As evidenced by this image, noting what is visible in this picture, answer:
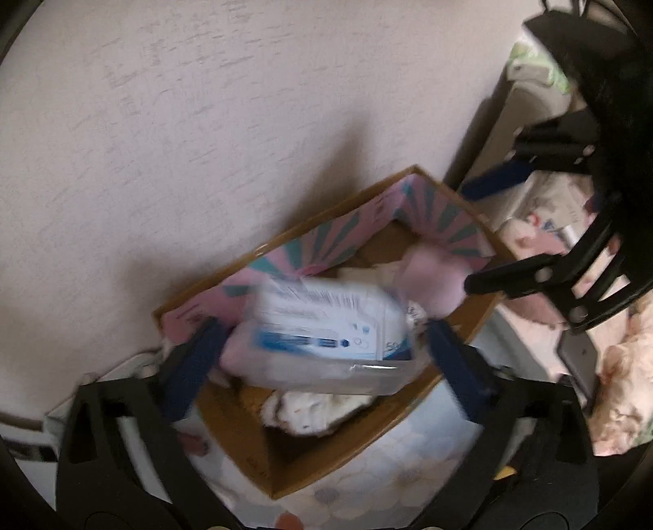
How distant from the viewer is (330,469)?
14.4 centimetres

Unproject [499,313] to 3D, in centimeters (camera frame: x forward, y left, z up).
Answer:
(31.3, -26.7, -7.7)

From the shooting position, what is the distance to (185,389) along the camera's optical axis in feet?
0.22

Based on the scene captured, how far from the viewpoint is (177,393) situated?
2.49 inches

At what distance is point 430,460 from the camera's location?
0.22 meters

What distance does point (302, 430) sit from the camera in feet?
0.62

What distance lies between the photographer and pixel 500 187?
16.2cm

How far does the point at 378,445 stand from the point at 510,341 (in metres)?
0.25

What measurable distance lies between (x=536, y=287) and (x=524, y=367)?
0.960 ft

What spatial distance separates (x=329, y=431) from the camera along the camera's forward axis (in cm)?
19.4

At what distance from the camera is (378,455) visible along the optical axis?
0.23 meters

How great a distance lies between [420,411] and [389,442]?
54 millimetres

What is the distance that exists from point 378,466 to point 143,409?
285 millimetres

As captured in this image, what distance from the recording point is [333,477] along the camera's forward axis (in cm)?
21.1

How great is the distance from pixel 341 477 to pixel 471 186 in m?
0.33

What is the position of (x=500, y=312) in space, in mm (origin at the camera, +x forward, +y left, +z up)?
(314, -269, -75)

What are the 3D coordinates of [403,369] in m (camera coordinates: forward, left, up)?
(0.134, -0.046, -0.063)
